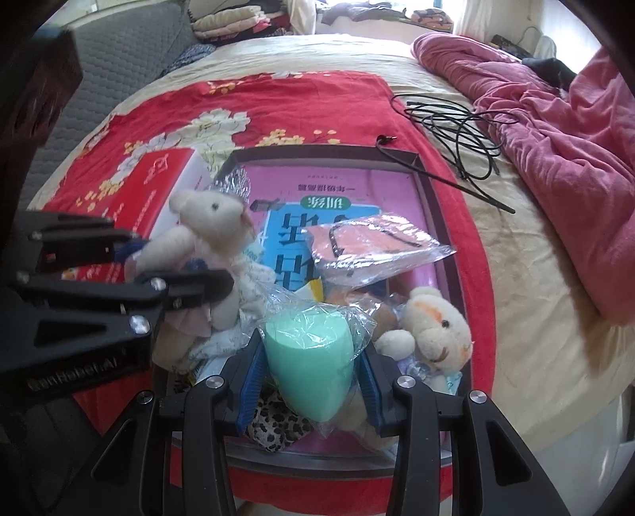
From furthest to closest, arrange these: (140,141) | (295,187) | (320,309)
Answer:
1. (140,141)
2. (295,187)
3. (320,309)

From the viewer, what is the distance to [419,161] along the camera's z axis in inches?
9.45

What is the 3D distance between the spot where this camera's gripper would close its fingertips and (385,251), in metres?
0.073

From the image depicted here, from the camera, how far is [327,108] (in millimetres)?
373

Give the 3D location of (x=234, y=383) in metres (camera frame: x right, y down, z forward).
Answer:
(-0.028, 0.040, 0.079)

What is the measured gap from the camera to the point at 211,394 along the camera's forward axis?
69 millimetres

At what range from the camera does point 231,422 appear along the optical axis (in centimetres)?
6.4

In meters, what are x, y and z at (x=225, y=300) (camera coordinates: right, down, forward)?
(-0.048, 0.016, 0.128)

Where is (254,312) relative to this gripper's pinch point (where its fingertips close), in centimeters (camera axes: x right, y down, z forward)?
(-3.3, -1.4, 0.3)

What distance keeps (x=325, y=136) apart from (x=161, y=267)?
306 millimetres

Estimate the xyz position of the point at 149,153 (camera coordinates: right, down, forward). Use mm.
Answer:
(-165, -120, 187)

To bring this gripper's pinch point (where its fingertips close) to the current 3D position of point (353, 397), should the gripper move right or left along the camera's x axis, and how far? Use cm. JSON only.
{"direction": "right", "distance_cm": 1.9}

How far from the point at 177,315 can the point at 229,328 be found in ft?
0.102

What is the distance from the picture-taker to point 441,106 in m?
0.401

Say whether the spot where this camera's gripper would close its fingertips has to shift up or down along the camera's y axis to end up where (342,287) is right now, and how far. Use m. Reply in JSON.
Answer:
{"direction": "up", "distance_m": 0.027}

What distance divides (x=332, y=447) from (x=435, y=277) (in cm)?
16.5

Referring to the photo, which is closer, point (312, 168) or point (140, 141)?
point (312, 168)

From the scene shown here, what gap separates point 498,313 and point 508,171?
291 mm

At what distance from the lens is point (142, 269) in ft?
0.324

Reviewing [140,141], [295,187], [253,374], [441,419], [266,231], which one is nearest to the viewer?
[441,419]

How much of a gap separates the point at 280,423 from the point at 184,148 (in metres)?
0.241

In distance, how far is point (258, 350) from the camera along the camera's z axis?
100mm

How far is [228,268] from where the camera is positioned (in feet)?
0.451

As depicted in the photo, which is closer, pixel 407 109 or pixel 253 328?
pixel 253 328

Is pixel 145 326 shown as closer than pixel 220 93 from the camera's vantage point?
Yes

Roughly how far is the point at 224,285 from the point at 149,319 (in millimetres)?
54

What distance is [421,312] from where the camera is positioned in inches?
5.12
